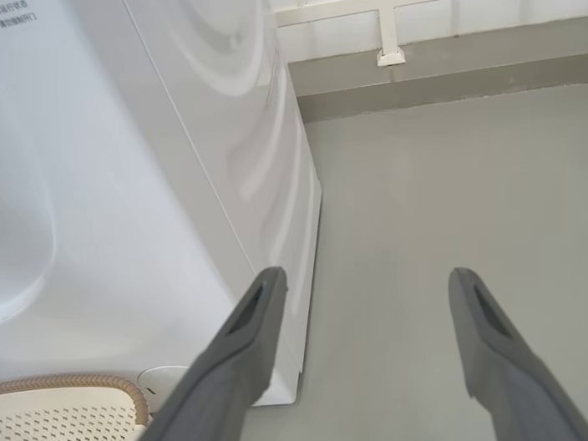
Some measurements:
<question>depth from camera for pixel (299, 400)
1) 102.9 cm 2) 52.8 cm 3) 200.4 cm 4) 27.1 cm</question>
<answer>2</answer>
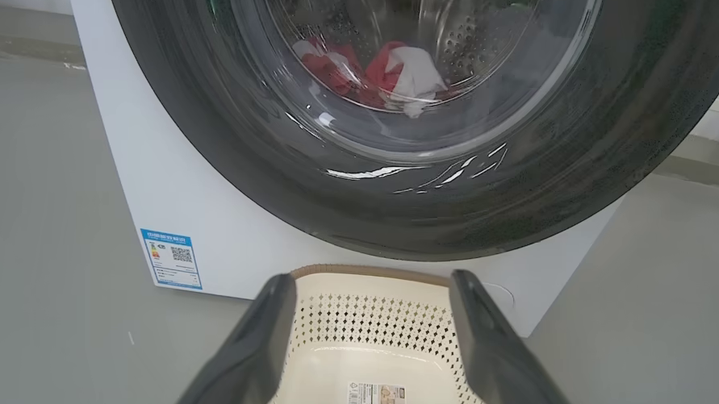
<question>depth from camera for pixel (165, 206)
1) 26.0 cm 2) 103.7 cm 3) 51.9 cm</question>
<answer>3</answer>
